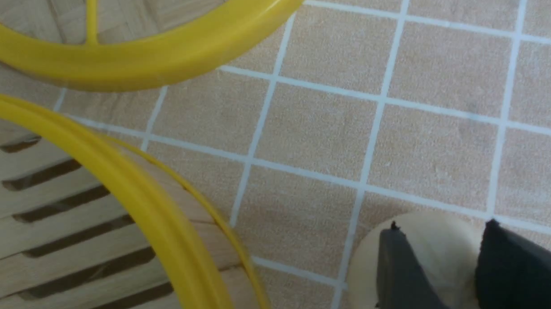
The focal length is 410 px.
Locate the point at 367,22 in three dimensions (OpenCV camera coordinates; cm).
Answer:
(3.9, -5.6, 17.3)

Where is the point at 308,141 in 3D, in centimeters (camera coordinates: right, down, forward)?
(1.3, -0.5, 16.6)

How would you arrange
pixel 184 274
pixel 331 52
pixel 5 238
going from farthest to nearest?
pixel 331 52 → pixel 5 238 → pixel 184 274

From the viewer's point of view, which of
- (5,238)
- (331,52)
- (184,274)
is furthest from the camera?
(331,52)

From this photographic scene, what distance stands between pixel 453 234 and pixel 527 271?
0.04 meters

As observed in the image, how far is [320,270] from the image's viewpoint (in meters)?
0.15

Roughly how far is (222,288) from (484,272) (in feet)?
0.22

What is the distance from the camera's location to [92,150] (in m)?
0.11

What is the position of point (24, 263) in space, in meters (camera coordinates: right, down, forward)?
(-0.084, 0.037, 0.138)

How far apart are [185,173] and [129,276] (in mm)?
51

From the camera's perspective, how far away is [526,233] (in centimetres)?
14.6

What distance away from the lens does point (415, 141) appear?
15.8cm

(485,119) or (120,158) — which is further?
(485,119)

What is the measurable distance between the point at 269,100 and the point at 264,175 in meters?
0.03

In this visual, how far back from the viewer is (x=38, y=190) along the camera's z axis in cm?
13.9

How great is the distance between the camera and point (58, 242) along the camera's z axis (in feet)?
0.46

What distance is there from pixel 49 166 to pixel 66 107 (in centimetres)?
4.9

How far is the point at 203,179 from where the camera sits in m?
0.17

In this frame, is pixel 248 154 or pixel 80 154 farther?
pixel 248 154

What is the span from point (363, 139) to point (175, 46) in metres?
0.08

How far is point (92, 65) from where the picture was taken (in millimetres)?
165

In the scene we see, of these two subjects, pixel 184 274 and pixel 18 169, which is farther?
pixel 18 169

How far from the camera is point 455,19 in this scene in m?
0.17
